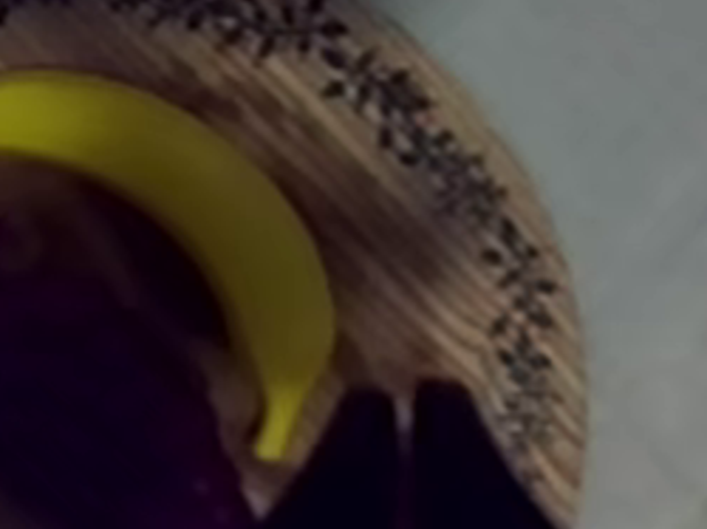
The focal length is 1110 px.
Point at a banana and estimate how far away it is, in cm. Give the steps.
Location: (74, 123)
Edge pixels: (17, 73), (321, 374)
Apparent size = sqrt((321 - 17)**2 + (374 - 73)**2) = 428 px
Actual size ~ 12.9 cm
Depth = focal length * actual size / apparent size = 1110 * 12.9 / 428 = 33.5 cm
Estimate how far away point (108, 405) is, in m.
0.274
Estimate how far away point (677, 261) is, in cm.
37.4
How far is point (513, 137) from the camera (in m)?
0.362
